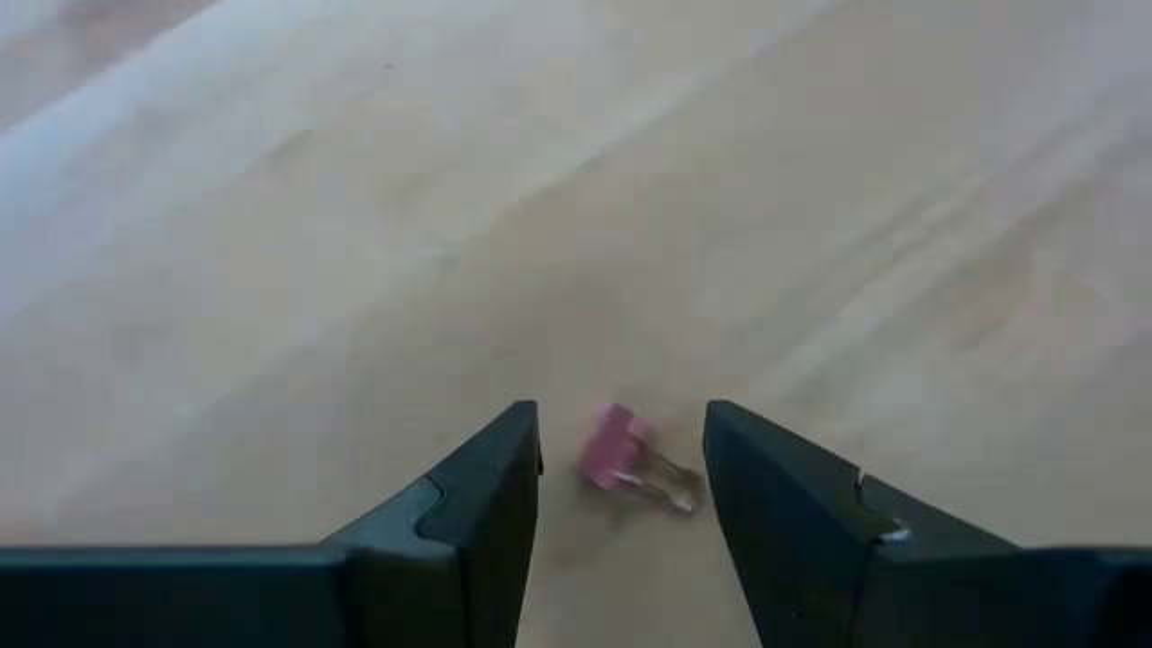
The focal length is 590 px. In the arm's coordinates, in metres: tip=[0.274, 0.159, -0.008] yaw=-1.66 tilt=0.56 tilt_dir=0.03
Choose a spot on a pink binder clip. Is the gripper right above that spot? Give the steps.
Pink binder clip: pixel (616, 450)
Spot straight below the gripper: (633, 432)
Error right in the picture ≈ -0.004 m
Error up in the picture ≈ -0.003 m
Picture right, in the arm's axes = (cos(yaw), sin(yaw)) = (cos(-1.66), sin(-1.66)) = (-0.089, -0.996)
Picture up, in the arm's axes = (-sin(yaw), cos(yaw)) = (0.996, -0.089)
Move = error right × picture right + error up × picture up = -0.004 × (-0.089, -0.996) + (-0.003) × (0.996, -0.089) = (-0.003, 0.004) m
Target = tip + move = (0.274, 0.159) + (-0.003, 0.004) = (0.271, 0.163) m
Length of the move = √((-0.003)² + 0.004²) = 0.005 m
Lined up (within 0.02 m)? 0.005 < 0.02, so yes
